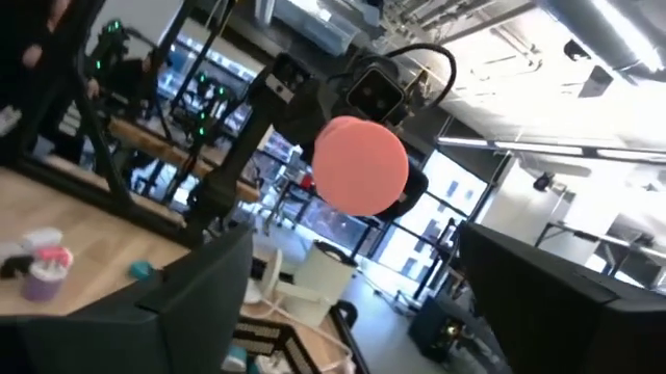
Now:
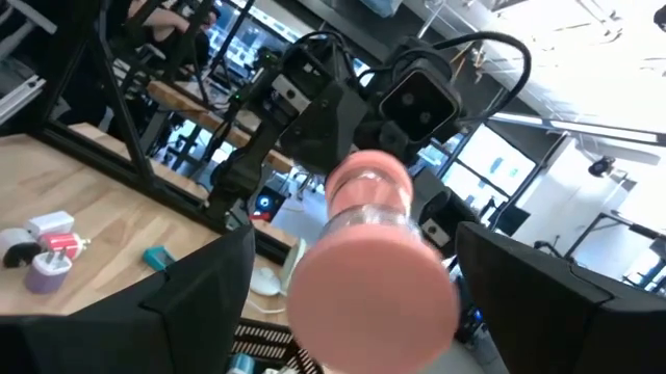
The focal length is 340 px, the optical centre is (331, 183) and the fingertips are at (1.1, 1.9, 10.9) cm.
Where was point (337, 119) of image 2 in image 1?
[318, 101]
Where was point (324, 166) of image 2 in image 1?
[310, 134]
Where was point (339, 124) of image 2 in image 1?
[320, 103]
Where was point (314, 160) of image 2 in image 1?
[302, 132]
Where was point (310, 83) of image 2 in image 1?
[293, 81]
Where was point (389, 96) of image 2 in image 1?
[353, 88]
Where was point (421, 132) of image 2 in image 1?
[379, 115]
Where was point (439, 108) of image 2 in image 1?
[390, 98]
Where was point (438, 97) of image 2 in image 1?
[389, 88]
